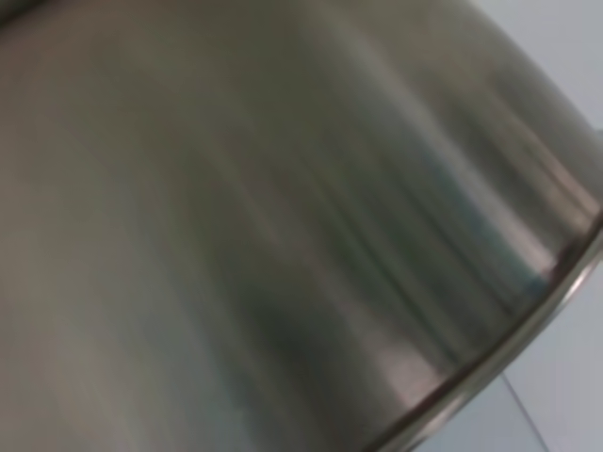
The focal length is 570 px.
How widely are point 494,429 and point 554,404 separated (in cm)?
11.0

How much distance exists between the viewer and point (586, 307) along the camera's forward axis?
2.222 feet

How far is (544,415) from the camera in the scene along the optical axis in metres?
0.727

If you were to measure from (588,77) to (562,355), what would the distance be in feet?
1.075

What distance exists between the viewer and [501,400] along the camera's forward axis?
2.300ft

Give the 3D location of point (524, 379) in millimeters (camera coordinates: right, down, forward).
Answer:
(276, 195, 733)

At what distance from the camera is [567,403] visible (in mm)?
702

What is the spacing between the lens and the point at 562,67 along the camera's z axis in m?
0.617

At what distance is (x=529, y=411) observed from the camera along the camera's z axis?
0.738 m

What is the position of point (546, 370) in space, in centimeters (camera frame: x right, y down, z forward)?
(29.7, 17.9, 71.7)

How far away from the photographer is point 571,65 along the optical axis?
2.009 ft

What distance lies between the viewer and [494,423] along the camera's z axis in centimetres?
66.6

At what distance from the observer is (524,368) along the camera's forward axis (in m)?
0.732

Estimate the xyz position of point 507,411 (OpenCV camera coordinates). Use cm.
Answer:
(24.2, 22.3, 69.9)
